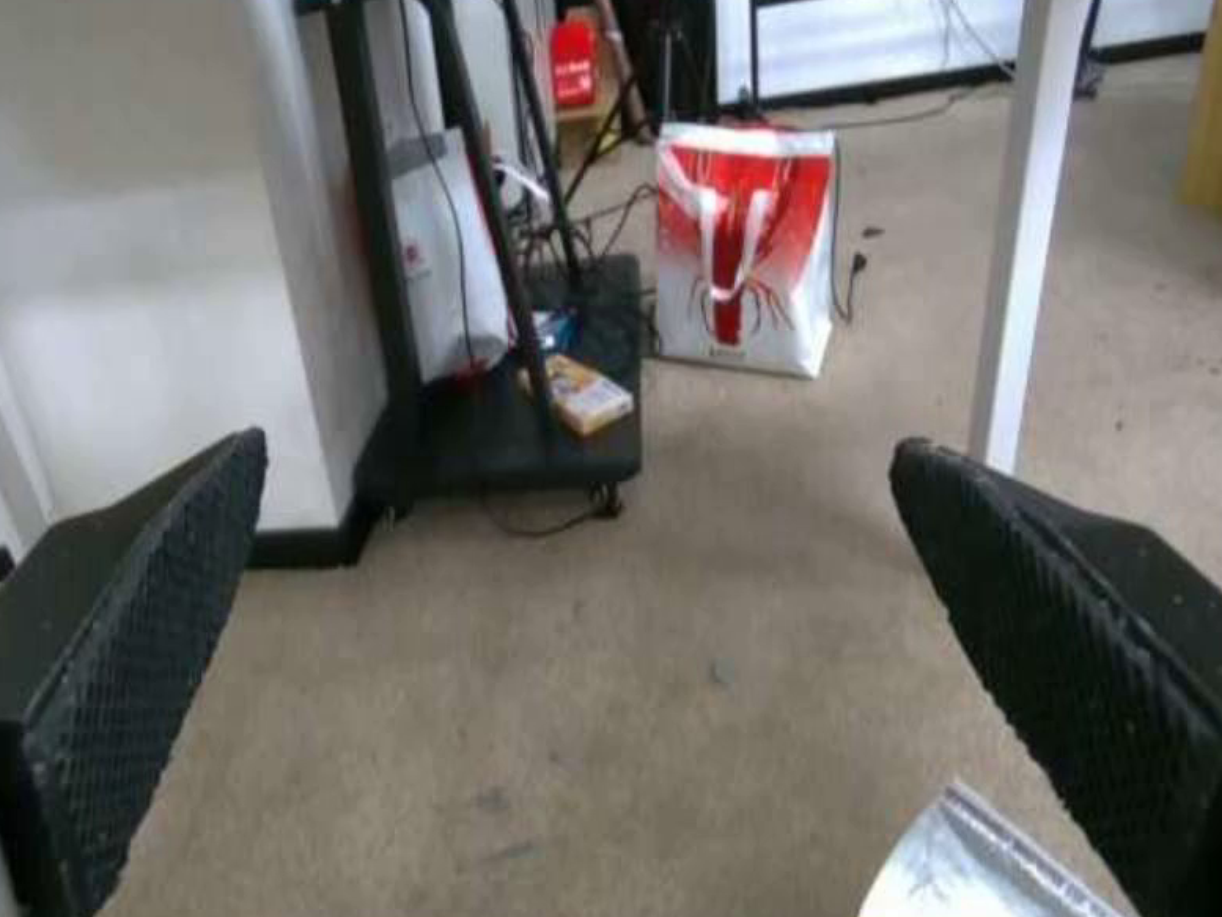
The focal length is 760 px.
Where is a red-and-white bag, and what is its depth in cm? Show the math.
Location: (746, 192)
Endpoints: (658, 248), (833, 253)
Apparent size = √((833 − 658)² + (253 − 248)²) = 175 px
Real size ≈ 28.2 cm
Depth = focal length × real size ÷ apparent size = 760 × 28.2 ÷ 175 = 122.5 cm
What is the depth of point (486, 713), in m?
0.835
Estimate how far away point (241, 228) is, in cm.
91.2
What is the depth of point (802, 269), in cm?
120.2
